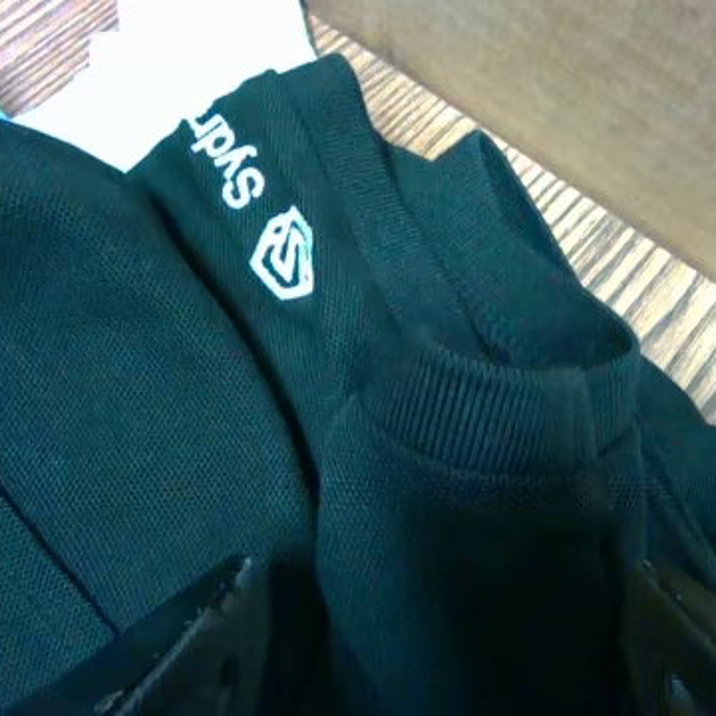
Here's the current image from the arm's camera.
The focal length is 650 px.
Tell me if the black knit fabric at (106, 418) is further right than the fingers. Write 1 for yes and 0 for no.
0
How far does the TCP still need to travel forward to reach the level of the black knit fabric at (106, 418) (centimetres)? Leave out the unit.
2.7
